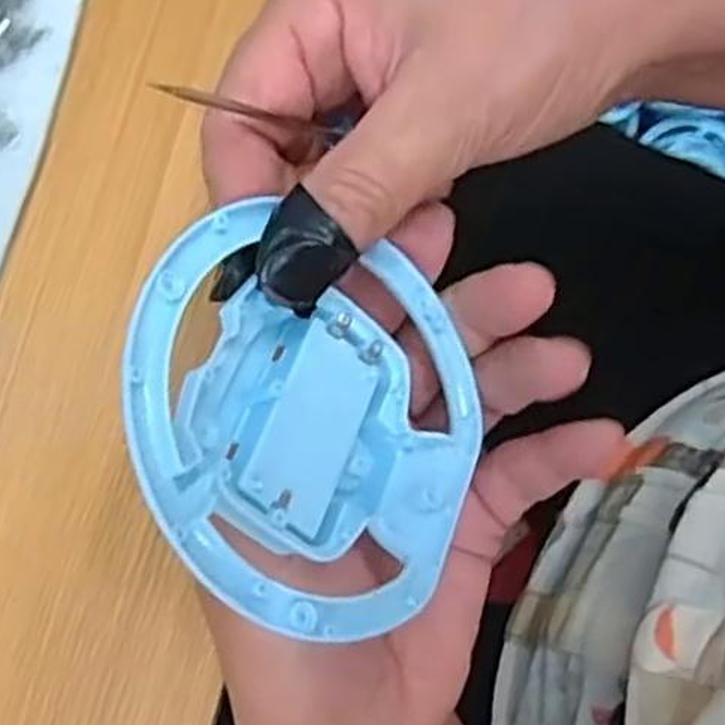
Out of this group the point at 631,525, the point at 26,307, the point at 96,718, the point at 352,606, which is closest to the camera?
the point at 352,606

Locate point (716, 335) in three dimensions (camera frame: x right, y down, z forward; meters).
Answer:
(0.165, -0.012, 0.465)

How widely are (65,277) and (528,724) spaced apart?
236 millimetres

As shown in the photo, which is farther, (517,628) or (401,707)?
(517,628)

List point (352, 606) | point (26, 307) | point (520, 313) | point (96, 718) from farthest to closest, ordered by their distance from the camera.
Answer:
1. point (26, 307)
2. point (96, 718)
3. point (520, 313)
4. point (352, 606)

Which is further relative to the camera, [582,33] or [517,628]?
[517,628]

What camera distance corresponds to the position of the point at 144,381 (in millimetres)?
204

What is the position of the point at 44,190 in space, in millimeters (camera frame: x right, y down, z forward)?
(-110, -60, 338)

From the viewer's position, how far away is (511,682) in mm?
394

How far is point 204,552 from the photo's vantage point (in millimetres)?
203

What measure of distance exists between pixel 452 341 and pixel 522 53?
3.07 inches

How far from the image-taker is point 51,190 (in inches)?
13.33

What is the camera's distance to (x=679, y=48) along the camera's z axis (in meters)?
0.25

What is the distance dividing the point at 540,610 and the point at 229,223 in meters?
0.24

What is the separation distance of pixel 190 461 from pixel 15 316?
148 millimetres

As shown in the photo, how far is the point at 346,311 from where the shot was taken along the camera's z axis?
0.25 metres

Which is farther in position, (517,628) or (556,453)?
(517,628)

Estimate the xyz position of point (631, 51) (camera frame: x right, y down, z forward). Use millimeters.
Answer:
(64, -74, 239)

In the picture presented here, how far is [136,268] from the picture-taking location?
342 mm

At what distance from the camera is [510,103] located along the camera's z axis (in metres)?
0.23

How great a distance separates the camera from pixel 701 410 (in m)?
0.41

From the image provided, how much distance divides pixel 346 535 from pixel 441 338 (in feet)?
0.21

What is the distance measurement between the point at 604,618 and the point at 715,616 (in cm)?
5.7
